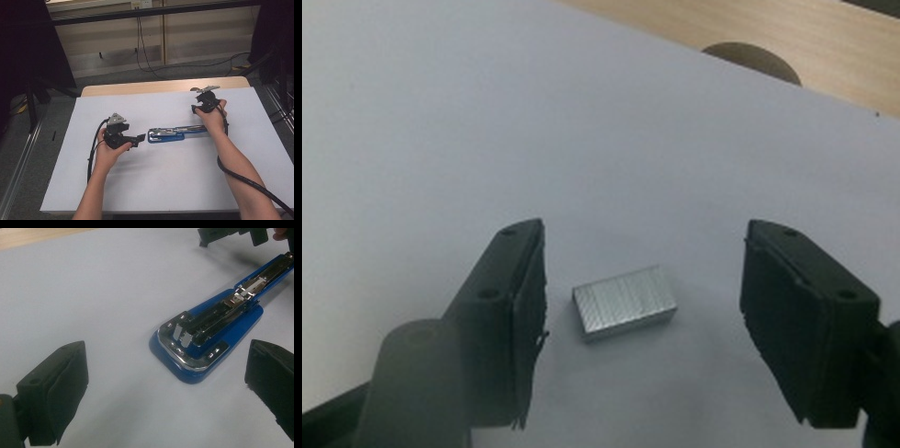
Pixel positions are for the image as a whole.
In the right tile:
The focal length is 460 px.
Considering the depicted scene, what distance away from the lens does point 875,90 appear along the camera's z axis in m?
0.20

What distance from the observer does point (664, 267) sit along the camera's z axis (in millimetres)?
127

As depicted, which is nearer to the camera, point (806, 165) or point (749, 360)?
point (749, 360)

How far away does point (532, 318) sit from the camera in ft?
0.26

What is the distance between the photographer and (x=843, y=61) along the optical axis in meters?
0.21

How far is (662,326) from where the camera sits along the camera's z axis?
119 millimetres

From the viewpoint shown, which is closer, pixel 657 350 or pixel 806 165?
pixel 657 350

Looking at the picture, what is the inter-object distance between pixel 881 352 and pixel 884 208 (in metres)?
0.10

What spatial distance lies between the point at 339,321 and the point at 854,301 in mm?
112

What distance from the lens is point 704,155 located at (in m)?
0.15

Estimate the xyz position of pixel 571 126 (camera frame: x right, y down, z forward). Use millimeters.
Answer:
(-10, -32, 150)

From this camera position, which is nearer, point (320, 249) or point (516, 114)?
point (320, 249)

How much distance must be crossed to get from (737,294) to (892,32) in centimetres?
18.7

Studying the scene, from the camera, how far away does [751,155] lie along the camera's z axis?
0.15 m

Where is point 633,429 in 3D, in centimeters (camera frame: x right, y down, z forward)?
(0.7, 4.8, 10.5)

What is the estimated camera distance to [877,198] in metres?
0.15

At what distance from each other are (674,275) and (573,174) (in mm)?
43
